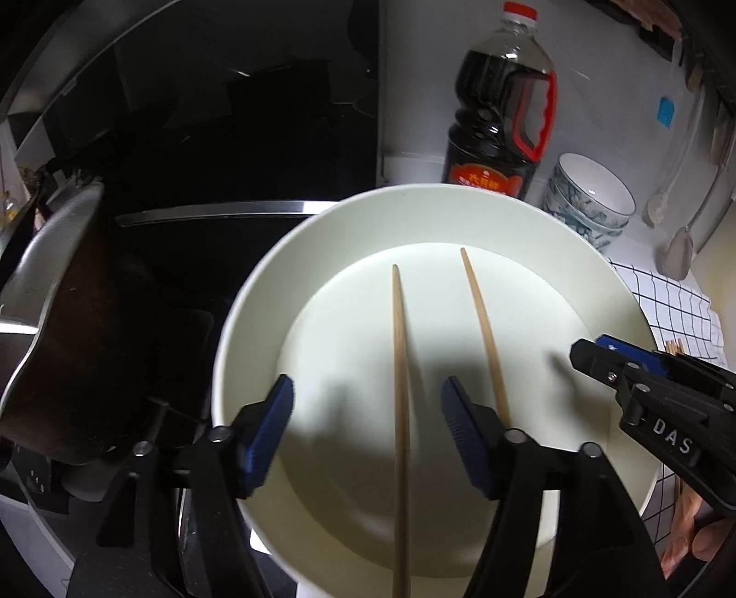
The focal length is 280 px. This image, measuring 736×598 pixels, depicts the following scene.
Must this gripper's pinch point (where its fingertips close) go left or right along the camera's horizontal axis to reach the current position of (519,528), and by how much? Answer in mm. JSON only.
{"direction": "right", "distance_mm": 33}

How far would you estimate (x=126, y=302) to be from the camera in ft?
0.382

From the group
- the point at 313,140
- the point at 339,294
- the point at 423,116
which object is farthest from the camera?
the point at 423,116

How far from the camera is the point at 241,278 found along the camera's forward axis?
26.0 centimetres

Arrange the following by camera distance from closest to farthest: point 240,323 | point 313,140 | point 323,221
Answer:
point 240,323, point 323,221, point 313,140

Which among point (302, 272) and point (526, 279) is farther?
point (526, 279)

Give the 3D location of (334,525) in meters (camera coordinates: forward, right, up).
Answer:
(0.125, -0.019, -0.124)

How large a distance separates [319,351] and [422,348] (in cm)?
7.1

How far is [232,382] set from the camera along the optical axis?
0.414 feet

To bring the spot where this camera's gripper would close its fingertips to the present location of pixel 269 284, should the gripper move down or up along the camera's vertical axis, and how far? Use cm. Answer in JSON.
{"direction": "up", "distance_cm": 4.9}

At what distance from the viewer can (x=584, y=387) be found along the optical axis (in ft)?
0.556

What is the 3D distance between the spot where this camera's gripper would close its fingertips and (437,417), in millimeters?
65

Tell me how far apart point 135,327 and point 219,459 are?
0.118 meters

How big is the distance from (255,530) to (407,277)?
198mm

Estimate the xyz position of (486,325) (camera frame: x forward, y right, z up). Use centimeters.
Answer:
(20.1, 9.0, -1.3)

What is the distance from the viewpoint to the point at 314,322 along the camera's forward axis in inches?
7.89

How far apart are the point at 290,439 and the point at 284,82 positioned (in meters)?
0.295

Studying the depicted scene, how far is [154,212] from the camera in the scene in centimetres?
33.3

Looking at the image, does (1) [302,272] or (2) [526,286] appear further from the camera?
(2) [526,286]

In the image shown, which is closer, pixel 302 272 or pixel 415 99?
pixel 302 272

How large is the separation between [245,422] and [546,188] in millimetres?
373

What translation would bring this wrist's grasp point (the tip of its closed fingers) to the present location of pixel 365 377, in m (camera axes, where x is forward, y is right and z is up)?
(0.049, -0.001, -0.011)

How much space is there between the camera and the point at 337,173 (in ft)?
0.909

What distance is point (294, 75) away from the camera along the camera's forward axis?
0.187 metres

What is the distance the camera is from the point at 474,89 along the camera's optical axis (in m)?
0.173

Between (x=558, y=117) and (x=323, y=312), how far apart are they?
0.366m

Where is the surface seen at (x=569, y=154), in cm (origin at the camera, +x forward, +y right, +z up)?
(24.7, 25.3, 19.2)
